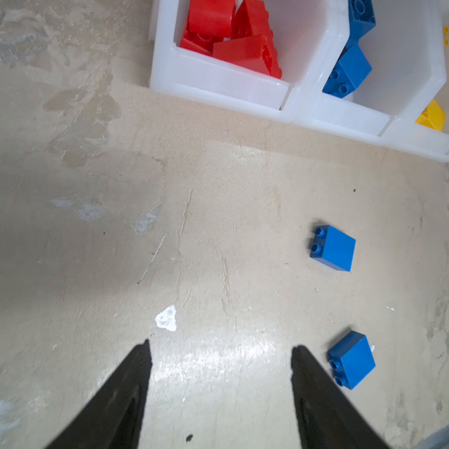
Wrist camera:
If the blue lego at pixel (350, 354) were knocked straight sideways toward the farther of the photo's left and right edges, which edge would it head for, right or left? left
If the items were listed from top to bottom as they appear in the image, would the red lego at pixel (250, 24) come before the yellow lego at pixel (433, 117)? yes
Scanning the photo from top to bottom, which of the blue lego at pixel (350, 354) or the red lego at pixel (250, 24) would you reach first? the red lego
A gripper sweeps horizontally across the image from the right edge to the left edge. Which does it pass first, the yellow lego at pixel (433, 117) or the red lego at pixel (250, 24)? the yellow lego
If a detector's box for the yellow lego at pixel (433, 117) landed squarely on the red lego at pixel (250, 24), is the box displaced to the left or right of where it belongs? left
